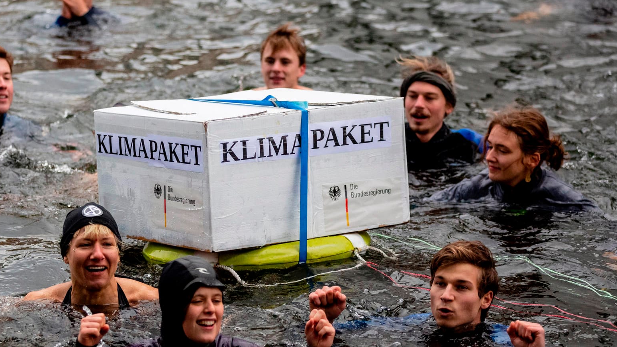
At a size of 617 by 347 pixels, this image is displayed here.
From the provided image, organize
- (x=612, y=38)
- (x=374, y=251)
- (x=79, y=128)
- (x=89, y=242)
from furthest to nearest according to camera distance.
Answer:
(x=612, y=38), (x=79, y=128), (x=374, y=251), (x=89, y=242)

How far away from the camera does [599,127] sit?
31.8ft

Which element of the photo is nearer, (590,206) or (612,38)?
(590,206)

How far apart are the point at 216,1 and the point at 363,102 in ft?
31.2

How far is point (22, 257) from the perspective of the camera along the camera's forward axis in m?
6.32

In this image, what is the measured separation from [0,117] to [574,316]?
6.10 metres

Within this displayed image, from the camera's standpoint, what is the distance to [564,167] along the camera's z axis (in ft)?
28.3

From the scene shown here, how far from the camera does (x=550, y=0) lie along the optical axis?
1408 cm

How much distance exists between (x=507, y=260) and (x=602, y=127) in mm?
3901

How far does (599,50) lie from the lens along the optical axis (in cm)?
1201

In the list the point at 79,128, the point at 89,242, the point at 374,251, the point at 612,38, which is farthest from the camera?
the point at 612,38

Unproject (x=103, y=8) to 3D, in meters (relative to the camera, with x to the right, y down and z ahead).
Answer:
(-3.44, -2.76, 13.88)

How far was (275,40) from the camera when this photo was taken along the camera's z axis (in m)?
8.93

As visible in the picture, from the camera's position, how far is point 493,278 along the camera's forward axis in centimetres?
506

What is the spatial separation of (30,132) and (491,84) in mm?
5951

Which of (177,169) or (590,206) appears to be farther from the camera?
(590,206)

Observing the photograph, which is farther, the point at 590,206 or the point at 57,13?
the point at 57,13

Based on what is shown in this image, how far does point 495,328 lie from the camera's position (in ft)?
16.5

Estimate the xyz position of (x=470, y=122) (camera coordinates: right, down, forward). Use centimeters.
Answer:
(196, -62, 1011)

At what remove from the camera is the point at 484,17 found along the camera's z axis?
13557mm

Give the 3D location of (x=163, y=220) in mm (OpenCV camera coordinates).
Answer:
(-953, 305, 5431)

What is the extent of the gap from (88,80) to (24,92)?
86cm

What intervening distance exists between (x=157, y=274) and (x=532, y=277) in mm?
2718
